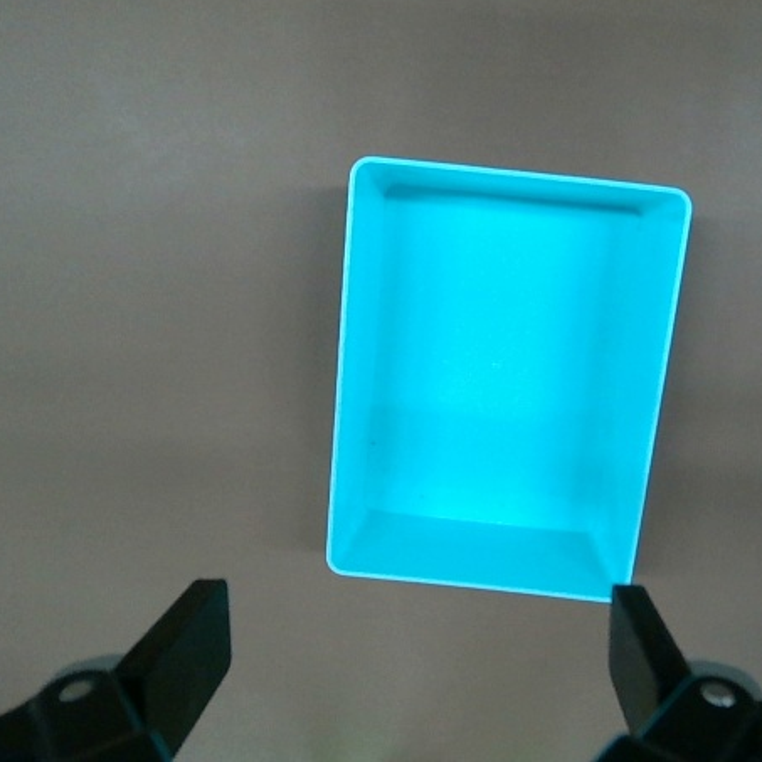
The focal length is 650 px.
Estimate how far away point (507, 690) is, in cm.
63.5
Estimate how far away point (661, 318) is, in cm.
46.7
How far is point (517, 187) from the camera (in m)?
0.503
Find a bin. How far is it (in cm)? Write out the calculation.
Pixel: (668, 291)
Opposite edges: (338, 363), (661, 397)
Apparent size = sqrt((661 - 338)^2 + (397 - 363)^2) = 325 px
Real size ≈ 23.7 cm
Distance = focal length * real size / apparent size = 650 * 23.7 / 325 = 47.4 cm
